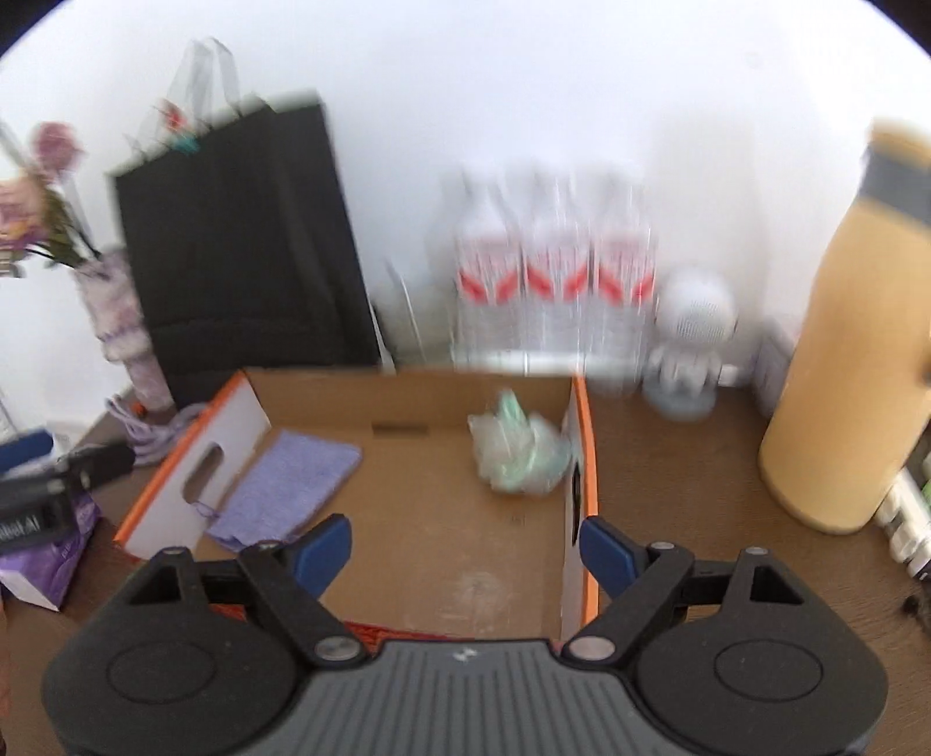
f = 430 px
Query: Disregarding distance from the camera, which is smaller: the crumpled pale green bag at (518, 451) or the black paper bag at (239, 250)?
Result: the crumpled pale green bag
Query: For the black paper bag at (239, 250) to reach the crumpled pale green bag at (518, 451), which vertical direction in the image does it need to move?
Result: down
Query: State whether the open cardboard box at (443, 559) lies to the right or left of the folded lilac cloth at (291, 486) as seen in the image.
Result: right
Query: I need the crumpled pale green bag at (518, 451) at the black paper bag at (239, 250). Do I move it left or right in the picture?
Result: left
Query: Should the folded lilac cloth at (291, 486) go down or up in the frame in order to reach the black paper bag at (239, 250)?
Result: up
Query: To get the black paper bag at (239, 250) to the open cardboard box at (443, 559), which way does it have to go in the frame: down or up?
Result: down
